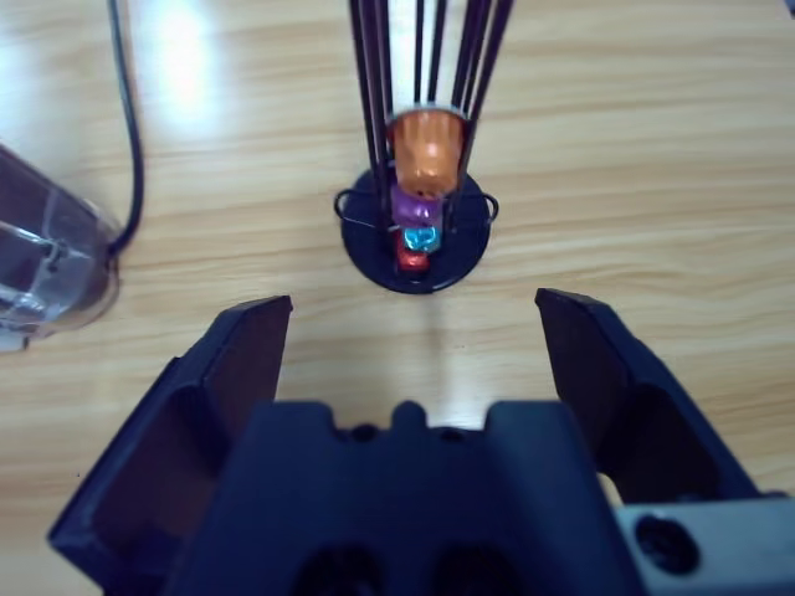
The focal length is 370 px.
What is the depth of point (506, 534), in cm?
4.2
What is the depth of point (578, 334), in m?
0.097
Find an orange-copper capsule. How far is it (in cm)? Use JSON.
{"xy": [426, 135], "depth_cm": 14.0}
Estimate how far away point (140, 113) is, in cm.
29.5
